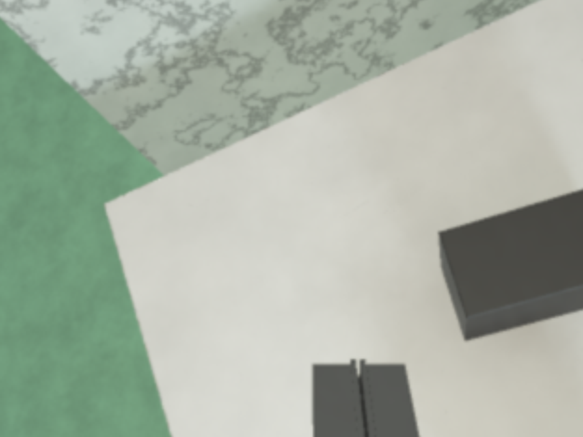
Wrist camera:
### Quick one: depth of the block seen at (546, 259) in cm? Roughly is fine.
34

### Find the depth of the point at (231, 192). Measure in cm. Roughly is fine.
49

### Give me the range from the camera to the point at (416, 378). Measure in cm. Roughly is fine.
41

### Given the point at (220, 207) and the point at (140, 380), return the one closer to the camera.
point at (220, 207)

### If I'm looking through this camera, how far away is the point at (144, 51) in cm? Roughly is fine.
59

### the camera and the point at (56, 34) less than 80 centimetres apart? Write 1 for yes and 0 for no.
1

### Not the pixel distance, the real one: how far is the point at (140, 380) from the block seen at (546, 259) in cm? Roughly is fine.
106

